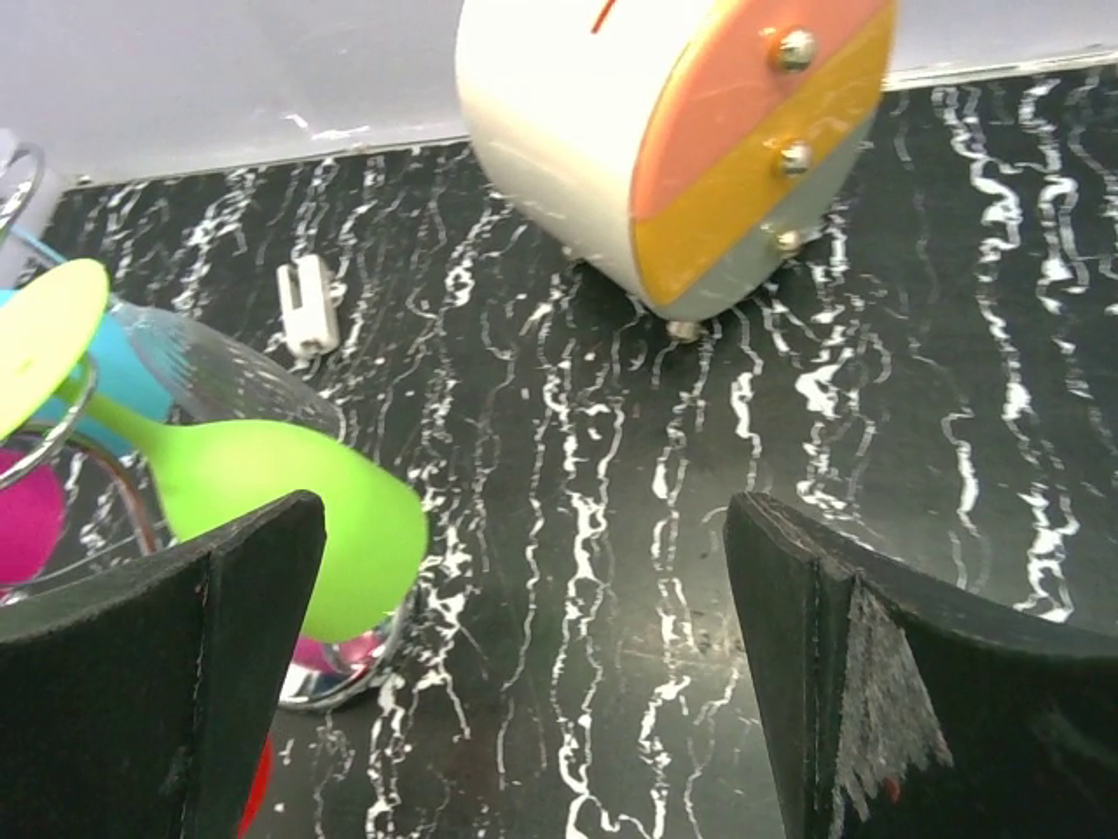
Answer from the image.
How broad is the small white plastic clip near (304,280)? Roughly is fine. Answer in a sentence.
The width of the small white plastic clip near (304,280) is 45 millimetres.
